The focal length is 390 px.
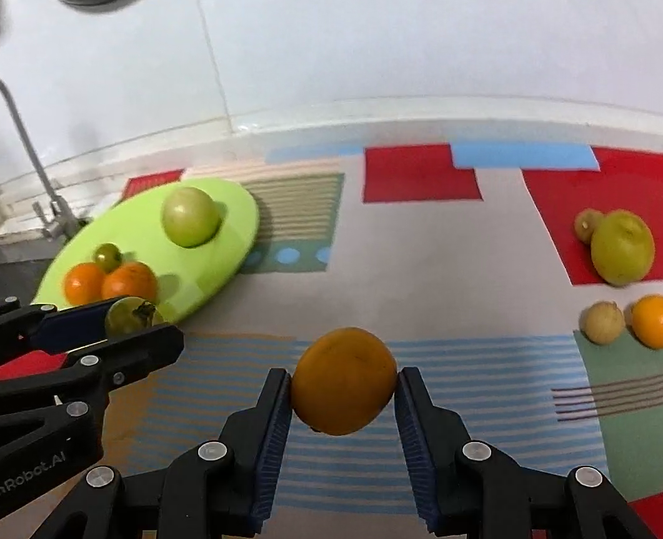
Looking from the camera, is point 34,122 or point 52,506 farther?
point 34,122

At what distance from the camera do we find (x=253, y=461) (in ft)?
0.24

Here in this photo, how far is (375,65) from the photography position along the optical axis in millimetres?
344

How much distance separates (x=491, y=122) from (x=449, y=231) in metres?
0.15

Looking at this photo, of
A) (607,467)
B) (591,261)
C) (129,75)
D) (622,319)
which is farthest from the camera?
(129,75)

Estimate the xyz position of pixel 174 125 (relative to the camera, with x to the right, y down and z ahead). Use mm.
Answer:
(-189, -172, 411)

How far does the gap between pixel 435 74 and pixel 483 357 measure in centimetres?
28.2

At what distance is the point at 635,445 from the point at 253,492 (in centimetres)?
19.2

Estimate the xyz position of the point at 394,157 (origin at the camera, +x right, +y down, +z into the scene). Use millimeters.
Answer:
(62, -110, 364)

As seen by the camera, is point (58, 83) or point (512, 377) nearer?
point (512, 377)

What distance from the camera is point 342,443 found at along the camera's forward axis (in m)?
0.18

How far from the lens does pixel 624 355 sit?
0.582 ft

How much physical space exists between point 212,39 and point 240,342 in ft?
1.02

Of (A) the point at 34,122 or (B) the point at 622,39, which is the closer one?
(B) the point at 622,39

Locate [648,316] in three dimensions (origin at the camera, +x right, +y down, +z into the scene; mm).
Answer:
(188, 27, 170)

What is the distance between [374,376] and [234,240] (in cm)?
21.1

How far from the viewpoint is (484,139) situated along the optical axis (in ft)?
1.18

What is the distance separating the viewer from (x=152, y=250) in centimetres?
32.4

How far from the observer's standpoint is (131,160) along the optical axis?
1.416 ft

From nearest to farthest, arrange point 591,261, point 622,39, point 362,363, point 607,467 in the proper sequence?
point 362,363
point 607,467
point 591,261
point 622,39

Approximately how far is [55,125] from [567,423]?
639mm

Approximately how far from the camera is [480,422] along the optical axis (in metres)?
0.17

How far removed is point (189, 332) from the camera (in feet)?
0.81
